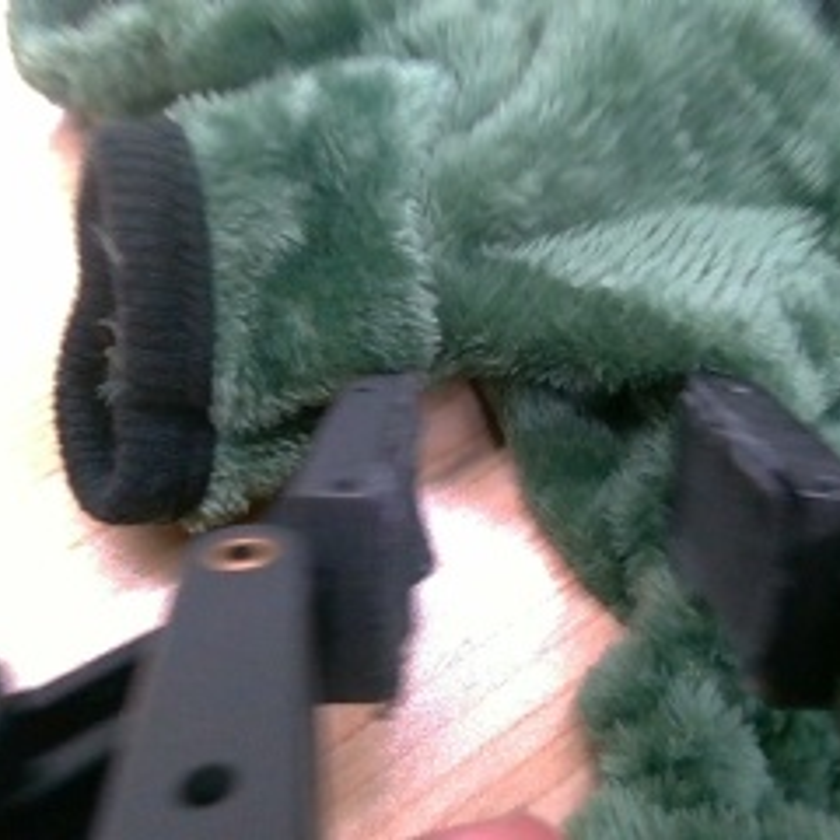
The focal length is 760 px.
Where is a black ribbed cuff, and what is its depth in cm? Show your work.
Location: (134, 428)
Edge pixels: (127, 124), (137, 520)
Apparent size = √((137 - 127)² + (520 - 124)²) = 396 px
True size ≈ 4.7 cm
Depth = focal length × true size / apparent size = 760 × 4.7 / 396 = 9.0 cm
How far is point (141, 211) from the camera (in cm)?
8.7
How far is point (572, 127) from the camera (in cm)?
10.9
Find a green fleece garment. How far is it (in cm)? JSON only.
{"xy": [551, 201], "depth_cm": 10.9}
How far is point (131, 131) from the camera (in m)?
0.083
